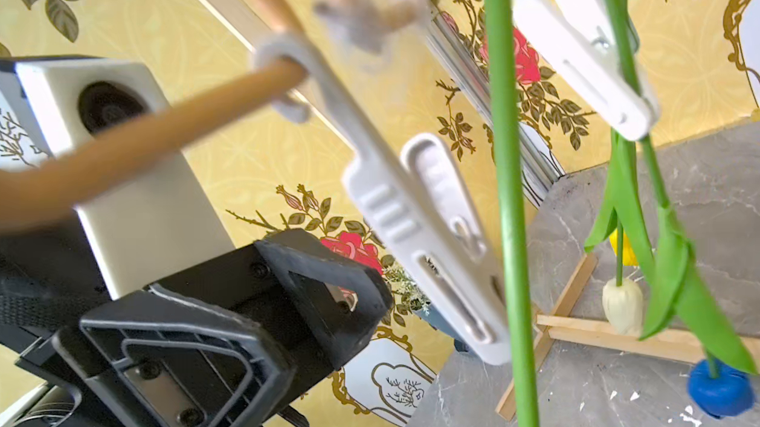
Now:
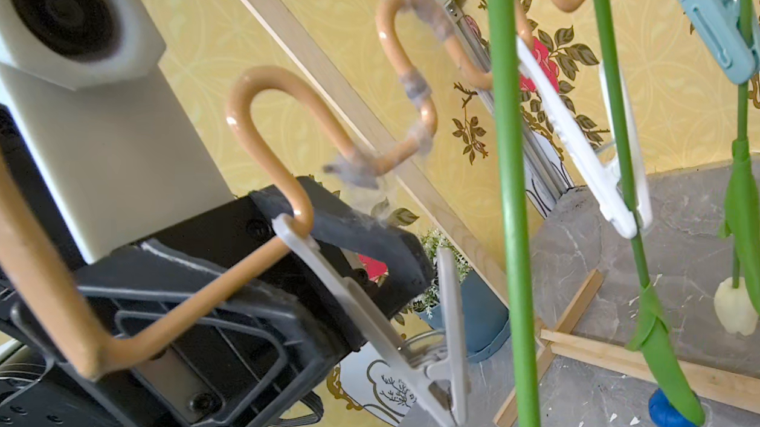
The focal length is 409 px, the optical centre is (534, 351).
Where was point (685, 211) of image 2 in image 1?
[675, 184]
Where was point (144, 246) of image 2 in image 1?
moved
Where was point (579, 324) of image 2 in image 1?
[576, 306]
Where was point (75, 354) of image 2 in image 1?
moved
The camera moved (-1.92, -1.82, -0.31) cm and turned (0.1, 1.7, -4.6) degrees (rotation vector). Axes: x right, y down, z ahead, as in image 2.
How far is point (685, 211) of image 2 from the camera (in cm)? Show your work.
Same point in image 1: (675, 184)
Lens distortion: small, but non-square pixels can throw off triangulation
Depth ≈ 61.9 cm
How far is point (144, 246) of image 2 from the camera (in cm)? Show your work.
Same point in image 1: it moved, so can't triangulate
Depth ≈ 13.7 cm
